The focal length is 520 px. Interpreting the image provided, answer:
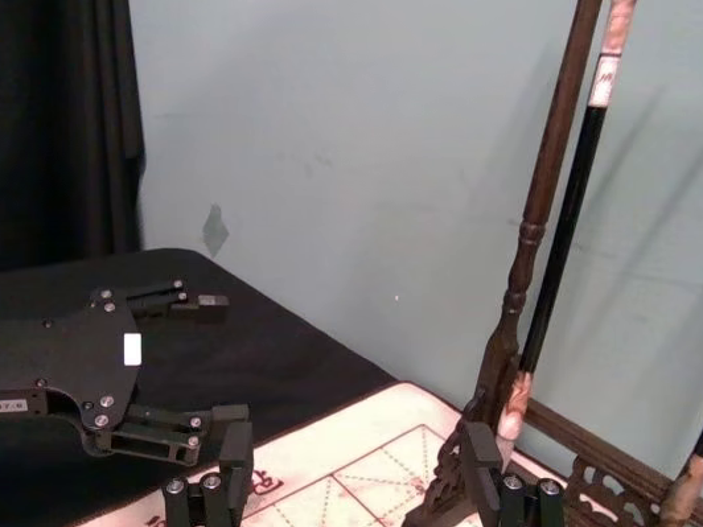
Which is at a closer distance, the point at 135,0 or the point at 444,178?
the point at 444,178

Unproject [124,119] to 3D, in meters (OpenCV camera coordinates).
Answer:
(-0.366, -0.233, 0.831)

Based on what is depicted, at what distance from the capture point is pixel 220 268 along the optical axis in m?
0.716

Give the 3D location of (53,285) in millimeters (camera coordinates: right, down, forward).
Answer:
(-375, 28, 639)

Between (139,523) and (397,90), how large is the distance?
15.29 inches

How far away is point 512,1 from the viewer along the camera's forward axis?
377 mm

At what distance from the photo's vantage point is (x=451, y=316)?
1.502 ft

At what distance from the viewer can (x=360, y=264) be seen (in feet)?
1.740

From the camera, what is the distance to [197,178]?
0.745 metres

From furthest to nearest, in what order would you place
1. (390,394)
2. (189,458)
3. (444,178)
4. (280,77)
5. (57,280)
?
(57,280) > (280,77) > (390,394) > (444,178) > (189,458)

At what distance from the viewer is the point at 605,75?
22.1cm

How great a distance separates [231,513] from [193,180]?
2.242 feet

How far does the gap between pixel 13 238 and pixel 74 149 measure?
0.198 m

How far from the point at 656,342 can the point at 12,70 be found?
930 millimetres

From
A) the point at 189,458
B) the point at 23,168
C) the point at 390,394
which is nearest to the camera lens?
the point at 189,458

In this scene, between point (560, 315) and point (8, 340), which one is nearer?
point (8, 340)

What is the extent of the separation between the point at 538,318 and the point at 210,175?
55.6 centimetres

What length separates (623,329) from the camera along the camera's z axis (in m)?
0.354

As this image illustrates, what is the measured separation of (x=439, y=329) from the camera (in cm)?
47.0

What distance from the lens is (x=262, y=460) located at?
0.379 meters

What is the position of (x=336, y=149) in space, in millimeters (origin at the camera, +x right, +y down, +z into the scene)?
(-16, -115, 530)

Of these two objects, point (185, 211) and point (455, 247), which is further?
point (185, 211)

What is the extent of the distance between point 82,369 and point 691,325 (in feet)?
1.145
